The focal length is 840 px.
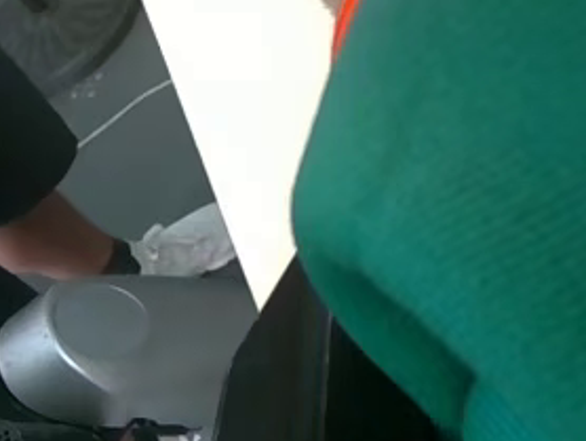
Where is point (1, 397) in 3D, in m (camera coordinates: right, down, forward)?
(-0.147, 0.088, 0.456)

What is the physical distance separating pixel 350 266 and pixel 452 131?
0.013 meters

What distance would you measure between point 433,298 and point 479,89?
1.4cm

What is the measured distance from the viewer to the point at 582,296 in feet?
0.164

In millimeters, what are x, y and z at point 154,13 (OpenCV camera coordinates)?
(-61, -93, 373)

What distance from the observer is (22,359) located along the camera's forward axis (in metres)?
0.455

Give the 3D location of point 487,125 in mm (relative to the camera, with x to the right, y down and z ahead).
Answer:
(12, -6, 52)

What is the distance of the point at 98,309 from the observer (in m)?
0.471

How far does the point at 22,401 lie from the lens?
1.488 feet

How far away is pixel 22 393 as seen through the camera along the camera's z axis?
1.486 feet

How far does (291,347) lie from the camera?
6.6 centimetres

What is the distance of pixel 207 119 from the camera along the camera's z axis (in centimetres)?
32.1

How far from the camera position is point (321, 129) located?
64mm

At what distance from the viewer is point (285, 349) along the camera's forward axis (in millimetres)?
67
